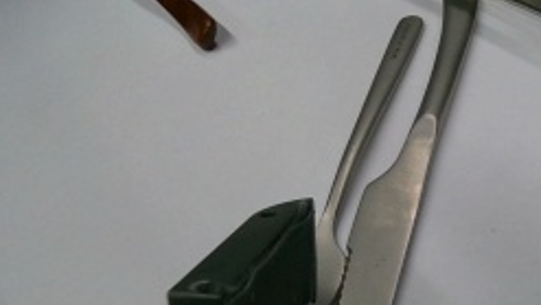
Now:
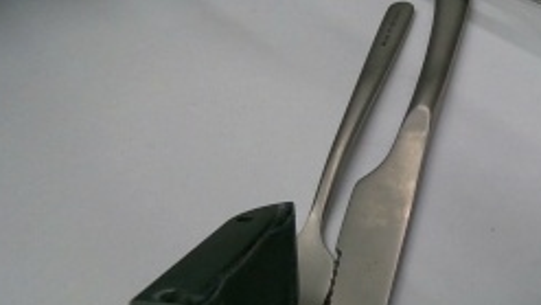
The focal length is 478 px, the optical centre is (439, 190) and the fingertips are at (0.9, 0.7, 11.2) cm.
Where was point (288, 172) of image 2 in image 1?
[303, 176]
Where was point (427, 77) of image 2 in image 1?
[434, 88]
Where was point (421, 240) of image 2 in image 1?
[426, 239]
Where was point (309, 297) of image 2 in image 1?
[325, 290]
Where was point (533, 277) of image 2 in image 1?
[529, 275]
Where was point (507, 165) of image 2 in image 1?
[507, 170]
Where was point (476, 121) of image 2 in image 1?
[479, 129]
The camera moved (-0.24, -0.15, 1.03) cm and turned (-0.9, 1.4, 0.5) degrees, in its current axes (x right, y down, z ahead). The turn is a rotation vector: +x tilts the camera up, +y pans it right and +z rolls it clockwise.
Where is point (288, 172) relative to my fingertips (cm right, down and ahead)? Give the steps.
Match in image 1: (303, 176)
Lens distortion: small
With the camera's turn undone = (303, 176) rotated by (0.9, -1.4, -0.5) degrees = (290, 170)
Parallax in x = 290 - 288 = 2 px, too small to triangulate
Estimated depth: about 16.6 cm
Right of the camera = (x - centre x) * depth / focal length = (288 - 439) * 16.6 / 478 = -5.2 cm
Down from the camera = (y - centre y) * depth / focal length = (172 - 190) * 16.6 / 478 = -0.6 cm
Offset = (right, down, depth) - fingertips = (-5.2, -0.6, 16.6) - (0.9, 0.7, 11.2) = (-6.1, -1.3, 5.4) cm
Would the fingertips close on that exact spot? no
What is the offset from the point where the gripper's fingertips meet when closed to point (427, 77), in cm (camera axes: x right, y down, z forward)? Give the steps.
Match in image 1: (434, 88)
Lens distortion: small
With the camera's turn undone = (434, 88) rotated by (0.9, -1.4, -0.5) degrees = (421, 80)
Parallax in x = 421 - 427 = -6 px, too small to triangulate
Estimated depth: about 18.9 cm
Right of the camera = (x - centre x) * depth / focal length = (427 - 439) * 18.9 / 478 = -0.5 cm
Down from the camera = (y - centre y) * depth / focal length = (77 - 190) * 18.9 / 478 = -4.5 cm
Offset = (right, down, depth) - fingertips = (-0.5, -4.5, 18.9) - (0.9, 0.7, 11.2) = (-1.4, -5.2, 7.7) cm
Would the fingertips close on that exact spot? no
